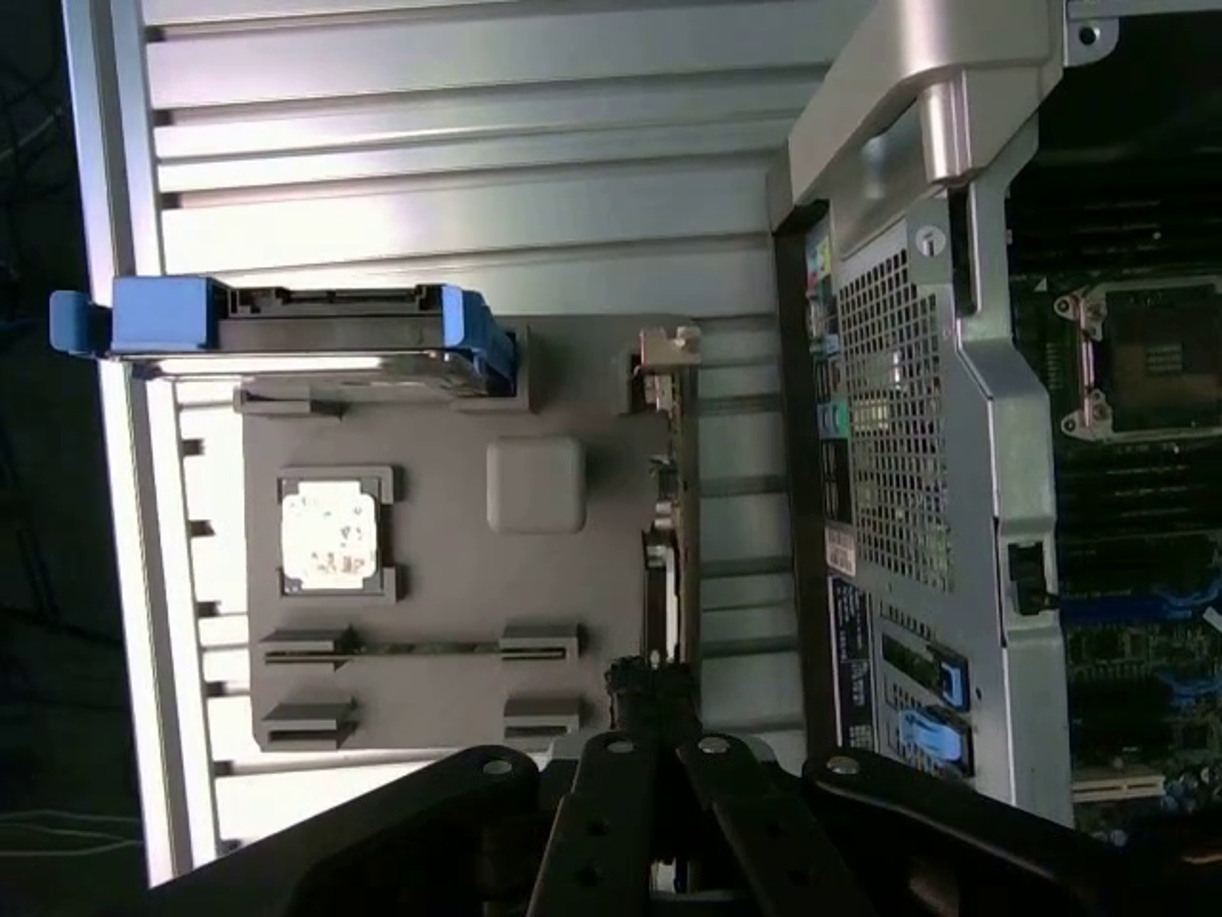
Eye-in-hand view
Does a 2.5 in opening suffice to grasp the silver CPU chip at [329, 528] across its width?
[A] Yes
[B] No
A

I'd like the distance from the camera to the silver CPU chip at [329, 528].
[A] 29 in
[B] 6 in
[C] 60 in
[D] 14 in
D

